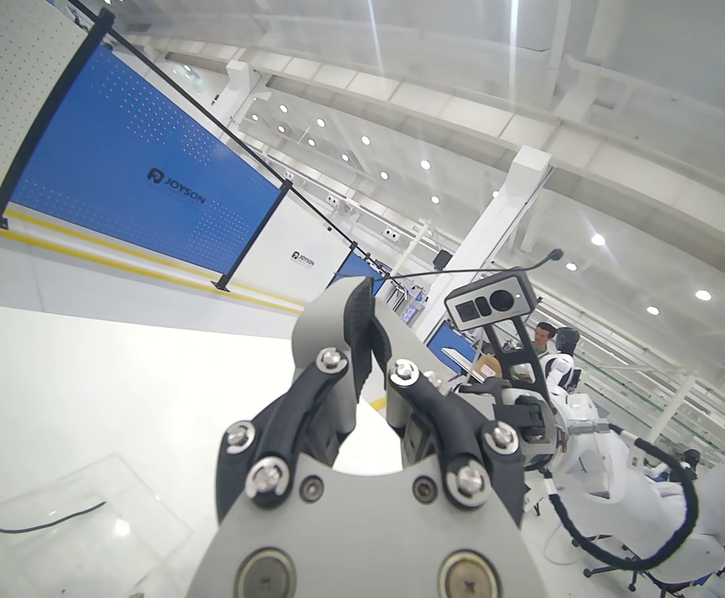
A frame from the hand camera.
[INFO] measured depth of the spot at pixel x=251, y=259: 2.5 m
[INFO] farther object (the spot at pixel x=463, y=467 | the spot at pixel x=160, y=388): The spot at pixel x=160, y=388
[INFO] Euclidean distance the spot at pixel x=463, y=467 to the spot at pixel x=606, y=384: 6.7 m
